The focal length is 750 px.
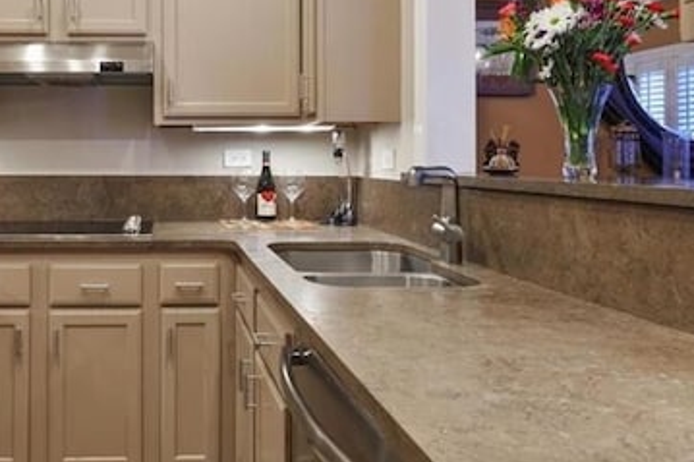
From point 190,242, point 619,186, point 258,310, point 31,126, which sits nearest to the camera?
point 619,186

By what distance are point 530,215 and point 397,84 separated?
1143mm

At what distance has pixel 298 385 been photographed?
57.2 inches

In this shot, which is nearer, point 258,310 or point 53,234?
point 258,310

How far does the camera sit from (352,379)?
1.05 m

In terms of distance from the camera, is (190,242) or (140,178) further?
(140,178)

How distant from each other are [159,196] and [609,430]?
2594 millimetres

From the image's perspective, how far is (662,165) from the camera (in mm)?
3379

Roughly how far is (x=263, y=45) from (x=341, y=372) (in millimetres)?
2070

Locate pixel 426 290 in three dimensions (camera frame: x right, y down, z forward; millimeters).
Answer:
(167, 126, 1670)

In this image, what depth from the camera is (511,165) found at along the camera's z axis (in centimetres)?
219

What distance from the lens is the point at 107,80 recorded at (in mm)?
2973

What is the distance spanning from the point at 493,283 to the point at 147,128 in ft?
6.20

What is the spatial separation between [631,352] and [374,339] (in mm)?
385

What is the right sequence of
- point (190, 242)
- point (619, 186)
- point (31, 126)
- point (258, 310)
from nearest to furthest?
point (619, 186), point (258, 310), point (190, 242), point (31, 126)

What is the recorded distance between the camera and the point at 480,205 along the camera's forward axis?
6.88 feet

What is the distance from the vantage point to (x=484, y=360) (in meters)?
1.14

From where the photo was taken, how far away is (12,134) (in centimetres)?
306

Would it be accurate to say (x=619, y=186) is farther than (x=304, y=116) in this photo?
No

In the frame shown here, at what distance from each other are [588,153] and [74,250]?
170 cm

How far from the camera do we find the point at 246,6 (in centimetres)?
291

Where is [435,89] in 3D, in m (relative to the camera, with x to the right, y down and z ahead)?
(0.30, -0.48, 2.58)

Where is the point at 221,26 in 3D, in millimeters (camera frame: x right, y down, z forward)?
(-499, -816, 2895)
